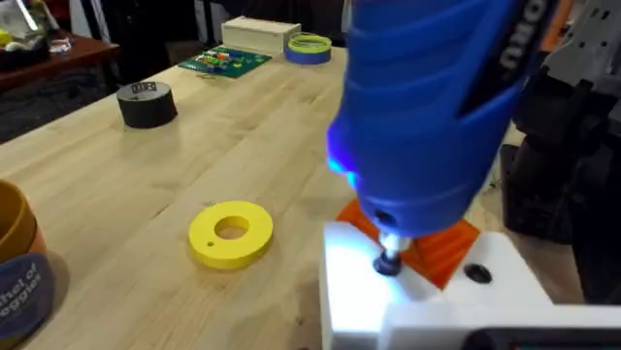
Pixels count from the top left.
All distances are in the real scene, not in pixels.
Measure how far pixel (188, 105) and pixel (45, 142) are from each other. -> 233 millimetres
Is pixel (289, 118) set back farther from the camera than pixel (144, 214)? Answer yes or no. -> yes
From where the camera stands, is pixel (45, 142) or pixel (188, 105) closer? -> pixel (45, 142)
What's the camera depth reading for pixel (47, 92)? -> 2910 millimetres
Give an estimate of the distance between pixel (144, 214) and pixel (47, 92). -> 3252 millimetres
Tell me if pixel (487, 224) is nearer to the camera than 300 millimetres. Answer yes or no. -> no
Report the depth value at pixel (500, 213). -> 438 millimetres
